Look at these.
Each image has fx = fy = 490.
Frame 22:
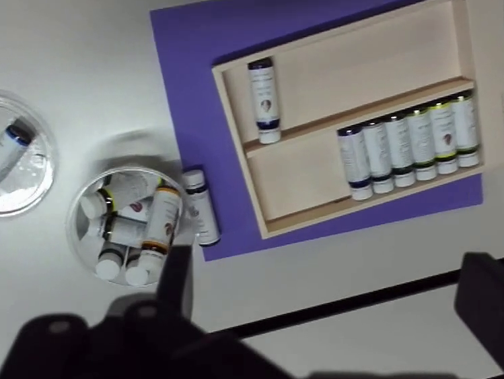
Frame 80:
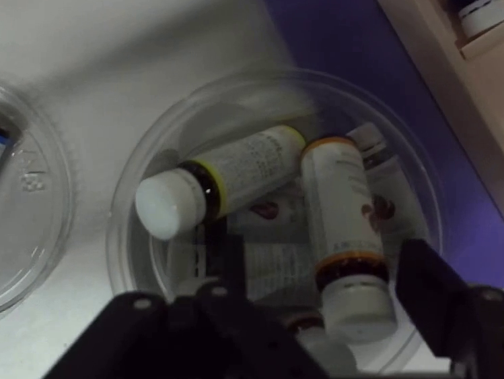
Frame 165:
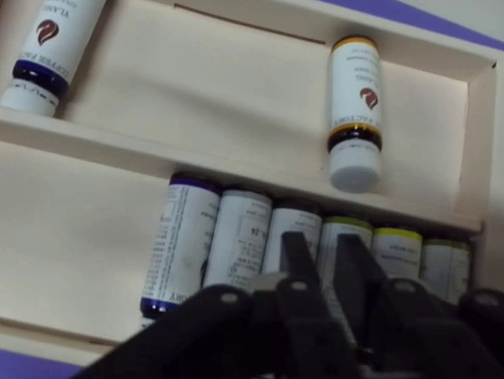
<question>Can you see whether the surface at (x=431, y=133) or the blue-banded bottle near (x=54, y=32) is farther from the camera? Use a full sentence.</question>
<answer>Between the blue-banded bottle near (x=54, y=32) and the surface at (x=431, y=133), the one that lies farther from the camera is the surface at (x=431, y=133).</answer>
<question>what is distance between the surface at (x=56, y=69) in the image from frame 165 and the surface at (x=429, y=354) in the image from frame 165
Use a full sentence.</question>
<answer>From the surface at (x=56, y=69) in the image from frame 165 to the surface at (x=429, y=354) in the image from frame 165 it is 18.9 centimetres.</answer>
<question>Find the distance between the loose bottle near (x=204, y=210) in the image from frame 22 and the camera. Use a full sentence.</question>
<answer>By my estimate, the loose bottle near (x=204, y=210) in the image from frame 22 is 49.7 centimetres from the camera.</answer>
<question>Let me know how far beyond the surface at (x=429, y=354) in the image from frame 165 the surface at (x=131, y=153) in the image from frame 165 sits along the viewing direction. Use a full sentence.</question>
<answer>The distance from the camera to the surface at (x=131, y=153) in the image from frame 165 exceeds that to the surface at (x=429, y=354) in the image from frame 165 by 11.7 centimetres.</answer>
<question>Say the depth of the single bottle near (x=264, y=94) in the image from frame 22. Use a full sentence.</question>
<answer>The photo places the single bottle near (x=264, y=94) in the image from frame 22 at a depth of 47.3 centimetres.</answer>
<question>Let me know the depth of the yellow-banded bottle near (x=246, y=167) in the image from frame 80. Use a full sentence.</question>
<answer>In camera coordinates, the yellow-banded bottle near (x=246, y=167) in the image from frame 80 has a depth of 17.9 centimetres.</answer>
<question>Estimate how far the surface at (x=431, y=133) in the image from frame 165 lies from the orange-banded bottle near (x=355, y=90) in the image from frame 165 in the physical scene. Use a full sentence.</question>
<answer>The direct distance between the orange-banded bottle near (x=355, y=90) in the image from frame 165 and the surface at (x=431, y=133) in the image from frame 165 works out to 6.2 centimetres.</answer>
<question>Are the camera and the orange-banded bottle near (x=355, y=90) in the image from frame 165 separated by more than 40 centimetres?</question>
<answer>No.</answer>
